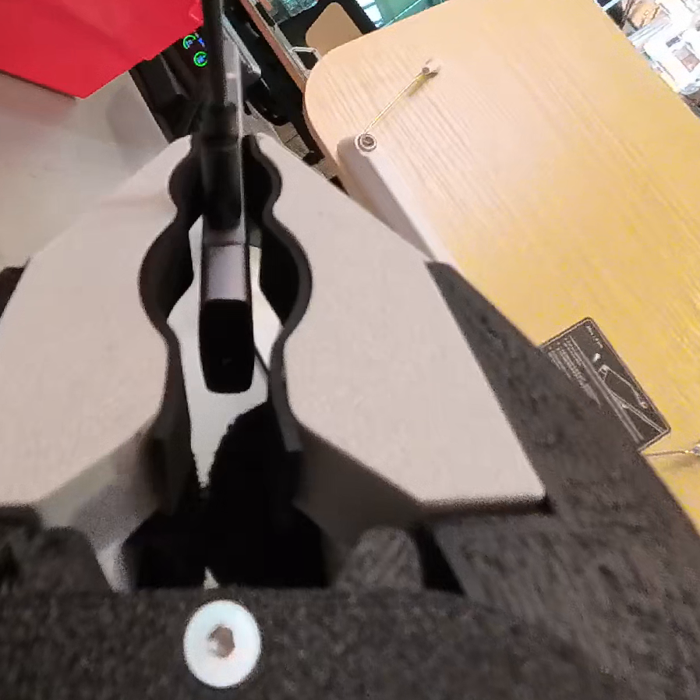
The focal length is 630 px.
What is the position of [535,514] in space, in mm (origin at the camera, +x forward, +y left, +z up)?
(73, -17, -15)

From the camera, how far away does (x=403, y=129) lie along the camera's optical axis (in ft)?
1.273

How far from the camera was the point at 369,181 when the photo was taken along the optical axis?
1.184 ft

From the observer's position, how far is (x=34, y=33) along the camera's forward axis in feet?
0.863

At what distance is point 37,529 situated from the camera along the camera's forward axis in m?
0.063

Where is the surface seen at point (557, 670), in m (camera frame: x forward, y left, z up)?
(0.058, -0.015, -0.023)

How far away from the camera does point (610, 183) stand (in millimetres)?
416

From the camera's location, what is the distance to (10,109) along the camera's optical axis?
10.90 inches

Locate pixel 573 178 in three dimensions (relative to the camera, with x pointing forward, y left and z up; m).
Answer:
(0.410, -0.136, 0.113)

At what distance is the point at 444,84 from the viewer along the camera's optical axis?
401mm

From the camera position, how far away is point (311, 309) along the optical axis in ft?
0.291

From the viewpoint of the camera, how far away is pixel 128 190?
0.104 m

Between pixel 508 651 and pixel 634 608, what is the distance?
1.5 centimetres
